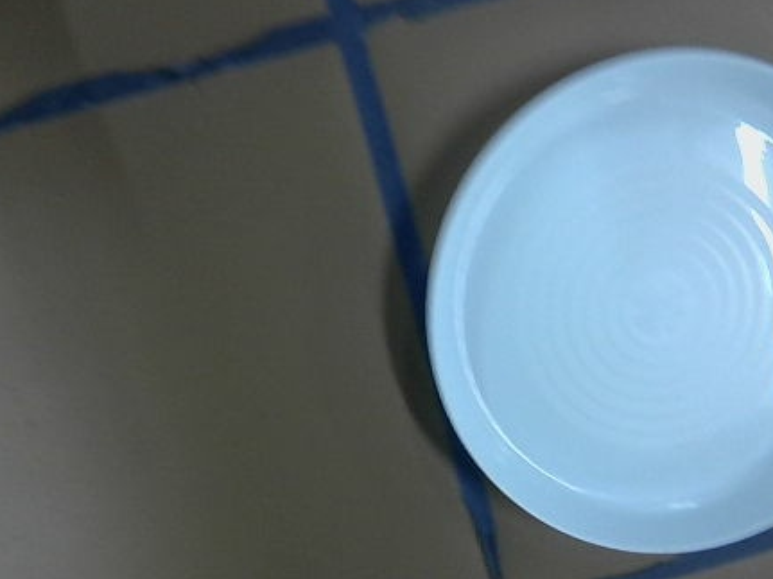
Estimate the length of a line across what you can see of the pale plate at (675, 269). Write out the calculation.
Actual size: about 19.5 cm
Edge pixels: (671, 49), (671, 551)
Apparent size = 551 - 49 = 502 px
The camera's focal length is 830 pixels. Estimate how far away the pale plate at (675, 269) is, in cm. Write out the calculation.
Depth = focal length * actual size / apparent size = 830 * 19.5 / 502 = 32.2 cm
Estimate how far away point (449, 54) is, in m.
0.307
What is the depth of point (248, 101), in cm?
30.5
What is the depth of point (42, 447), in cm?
32.7
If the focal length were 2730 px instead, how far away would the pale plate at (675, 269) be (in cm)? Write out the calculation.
Depth = focal length * actual size / apparent size = 2730 * 19.5 / 502 = 106.0 cm
